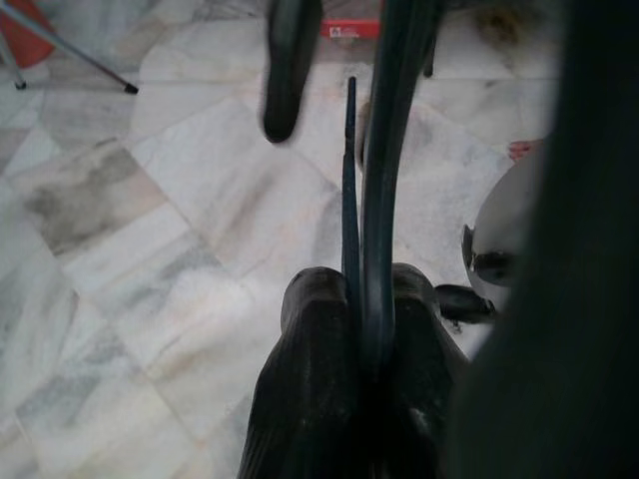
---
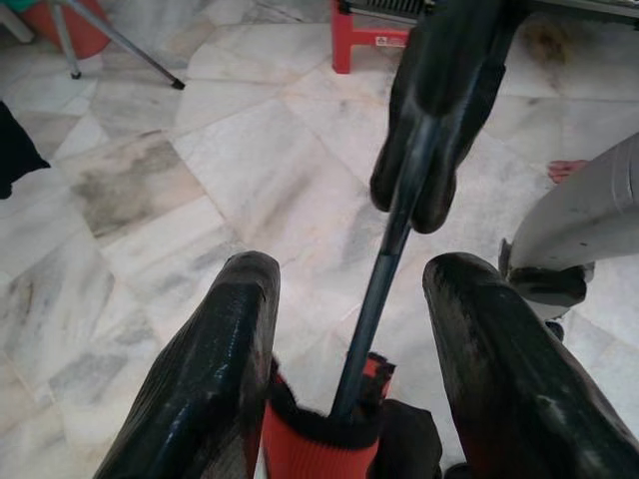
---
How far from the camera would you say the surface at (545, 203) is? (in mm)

~361 millimetres.

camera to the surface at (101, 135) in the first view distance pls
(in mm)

~1106 millimetres.

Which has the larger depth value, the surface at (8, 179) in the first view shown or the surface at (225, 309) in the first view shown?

The surface at (8, 179) in the first view shown.

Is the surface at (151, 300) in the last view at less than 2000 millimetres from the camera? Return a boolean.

True

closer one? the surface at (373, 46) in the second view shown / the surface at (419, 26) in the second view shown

The surface at (419, 26) in the second view shown.

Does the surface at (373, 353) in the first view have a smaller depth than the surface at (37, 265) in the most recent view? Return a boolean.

True

